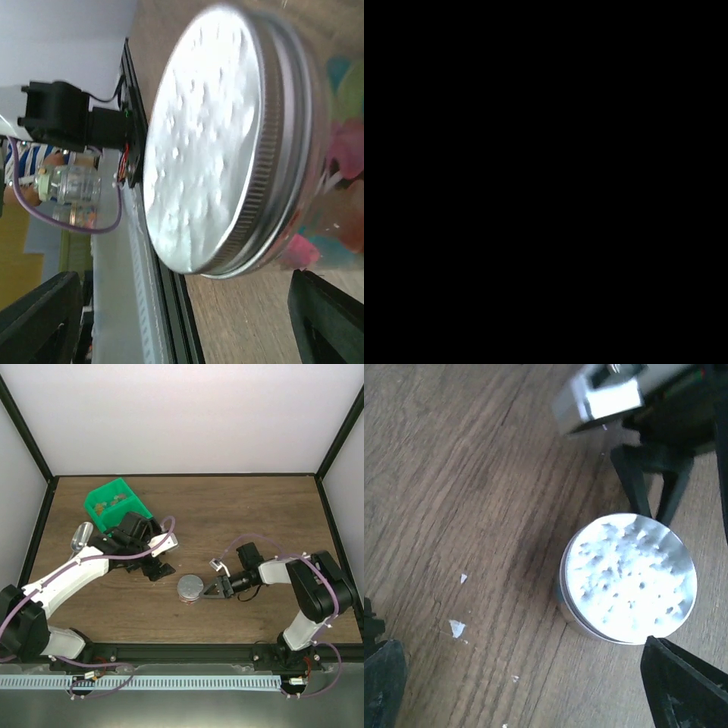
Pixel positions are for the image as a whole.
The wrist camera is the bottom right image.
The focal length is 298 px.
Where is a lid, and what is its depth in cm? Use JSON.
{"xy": [627, 581], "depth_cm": 17.7}
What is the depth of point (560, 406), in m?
0.18
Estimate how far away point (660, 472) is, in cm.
23.6
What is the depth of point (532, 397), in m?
0.30
